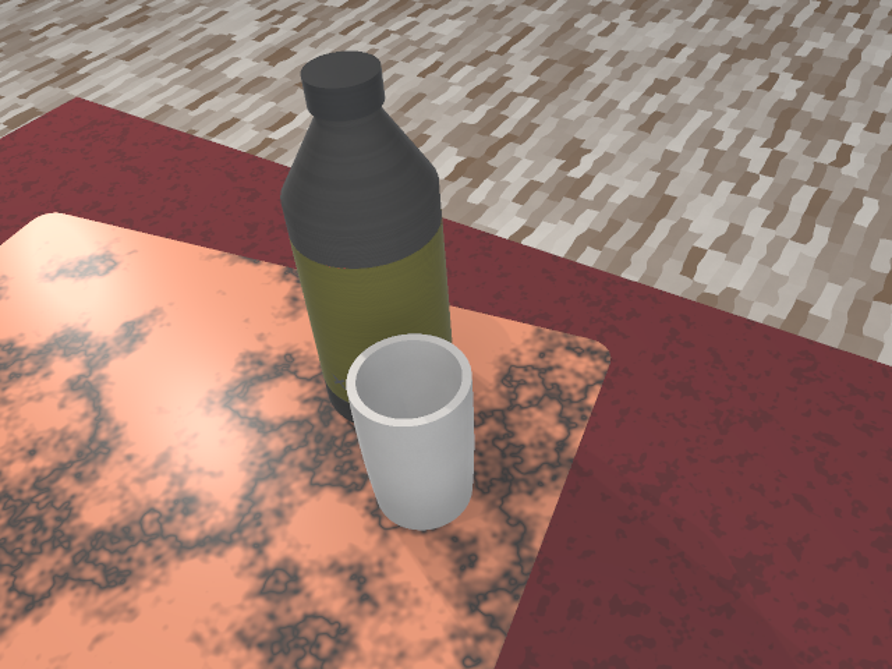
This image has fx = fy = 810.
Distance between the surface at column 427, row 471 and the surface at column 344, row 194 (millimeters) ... 112
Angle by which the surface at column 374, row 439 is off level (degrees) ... 89
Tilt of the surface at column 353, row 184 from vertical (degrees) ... 31
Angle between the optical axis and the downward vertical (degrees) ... 46
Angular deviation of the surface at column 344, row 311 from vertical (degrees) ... 0
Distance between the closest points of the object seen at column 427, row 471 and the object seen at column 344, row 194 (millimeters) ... 13
